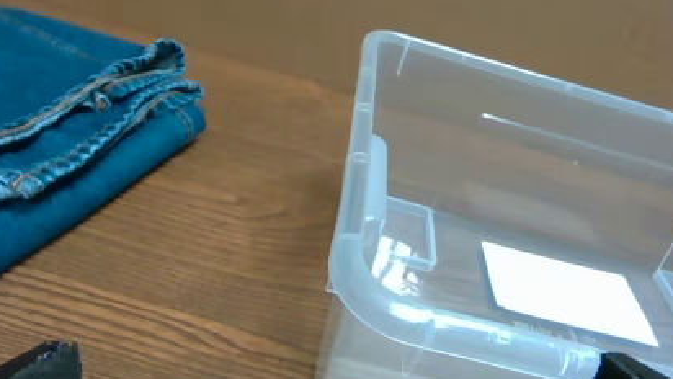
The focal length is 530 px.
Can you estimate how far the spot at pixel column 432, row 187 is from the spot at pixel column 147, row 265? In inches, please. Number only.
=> 8.9
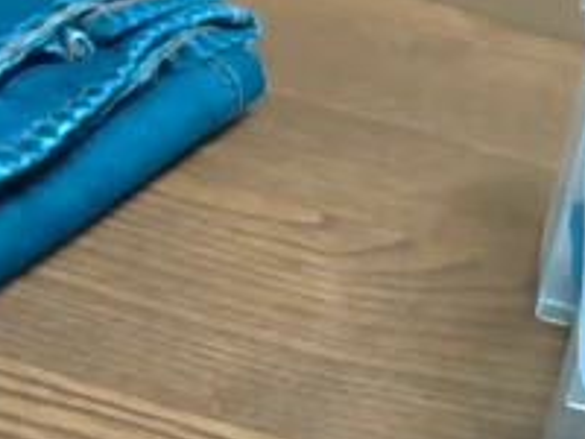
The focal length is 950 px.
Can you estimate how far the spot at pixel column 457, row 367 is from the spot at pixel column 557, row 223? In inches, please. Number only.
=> 3.3
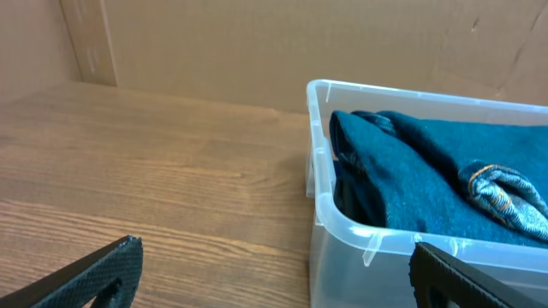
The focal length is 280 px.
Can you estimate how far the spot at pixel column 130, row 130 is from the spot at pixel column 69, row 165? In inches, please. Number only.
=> 4.7
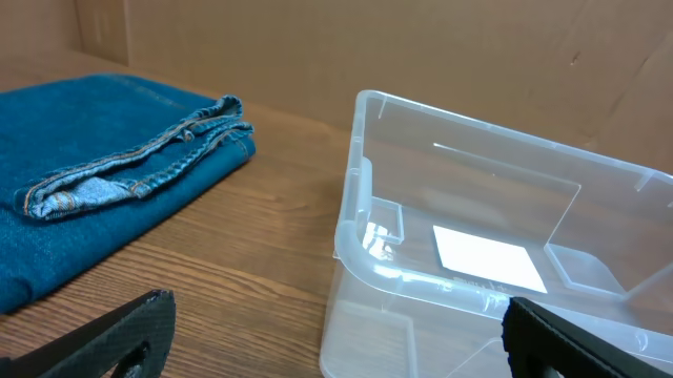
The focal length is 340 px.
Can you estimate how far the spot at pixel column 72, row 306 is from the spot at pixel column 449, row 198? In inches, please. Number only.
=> 15.2
